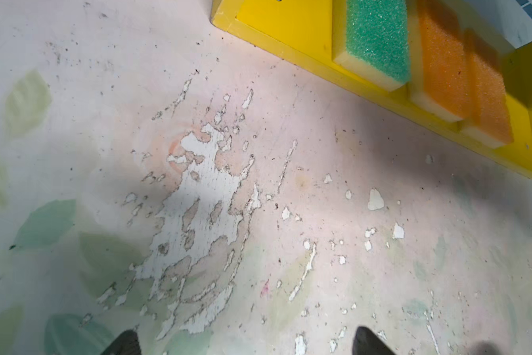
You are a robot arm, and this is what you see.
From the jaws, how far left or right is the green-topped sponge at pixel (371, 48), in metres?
Right by 0.100 m.
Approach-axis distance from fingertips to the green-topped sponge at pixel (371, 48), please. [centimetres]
16.3 cm.
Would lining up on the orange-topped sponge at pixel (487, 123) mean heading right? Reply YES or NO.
YES.
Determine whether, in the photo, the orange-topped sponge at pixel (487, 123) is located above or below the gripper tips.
Above.
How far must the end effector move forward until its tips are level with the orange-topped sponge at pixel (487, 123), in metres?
0.216 m.
